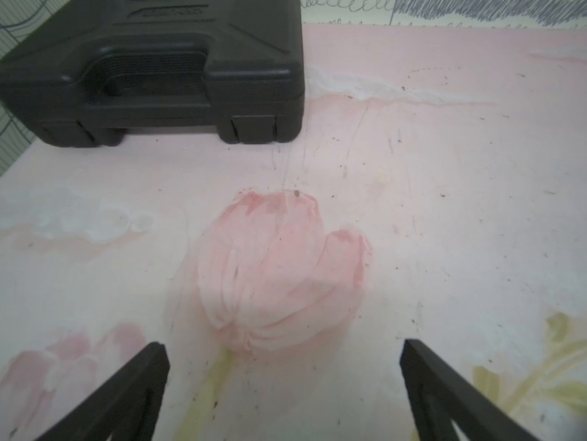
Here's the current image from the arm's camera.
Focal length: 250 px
depth at the point at (381, 184):
0.20 m.
point-to-point distance the point at (47, 408)–the point at (220, 287):
0.10 m.
closer: the point at (220, 287) or the point at (155, 69):
The point at (220, 287).
the point at (448, 231) camera distance:
0.17 m.
